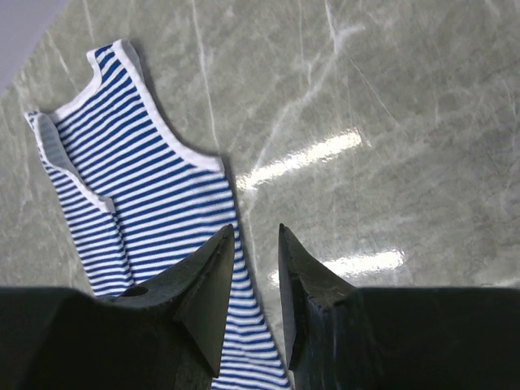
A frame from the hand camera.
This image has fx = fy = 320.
the striped cloth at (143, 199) approach depth from the fingertips:
142 millimetres.
the striped cloth lateral offset from the jaws:
Left by 134 millimetres.
